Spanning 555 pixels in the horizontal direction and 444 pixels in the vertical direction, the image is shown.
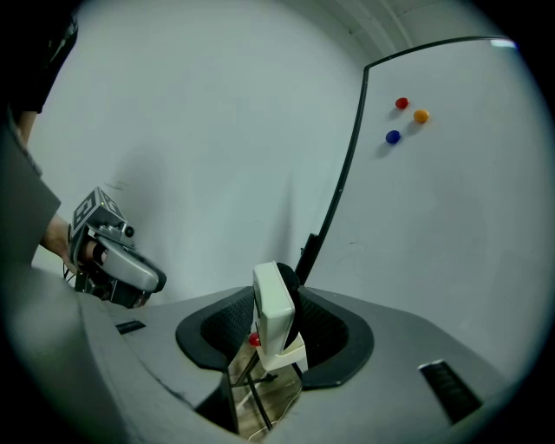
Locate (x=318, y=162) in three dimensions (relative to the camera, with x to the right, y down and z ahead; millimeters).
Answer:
(270, -384, 799)

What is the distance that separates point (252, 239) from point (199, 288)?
16.79 inches

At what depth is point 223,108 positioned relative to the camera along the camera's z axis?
1.528 feet

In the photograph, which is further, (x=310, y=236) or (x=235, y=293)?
(x=310, y=236)

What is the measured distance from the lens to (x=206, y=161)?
0.510 m

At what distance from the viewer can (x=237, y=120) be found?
20.18 inches

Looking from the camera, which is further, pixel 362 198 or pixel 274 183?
pixel 274 183

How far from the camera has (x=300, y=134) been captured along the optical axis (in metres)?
0.683

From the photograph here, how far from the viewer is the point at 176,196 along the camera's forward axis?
0.487 meters

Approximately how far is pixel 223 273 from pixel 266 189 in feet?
1.756

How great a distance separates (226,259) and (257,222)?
268mm

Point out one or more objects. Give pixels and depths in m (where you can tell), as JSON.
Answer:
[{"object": "whiteboard", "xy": [450, 217]}, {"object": "eraser", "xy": [274, 316], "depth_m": 0.085}]

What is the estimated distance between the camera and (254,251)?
0.752 m

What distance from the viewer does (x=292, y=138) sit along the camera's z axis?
0.668m

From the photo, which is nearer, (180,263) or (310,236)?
(310,236)

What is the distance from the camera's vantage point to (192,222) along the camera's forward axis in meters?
0.551

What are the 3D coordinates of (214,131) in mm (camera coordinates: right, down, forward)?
(-279, -399, 484)

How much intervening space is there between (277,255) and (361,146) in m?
0.746
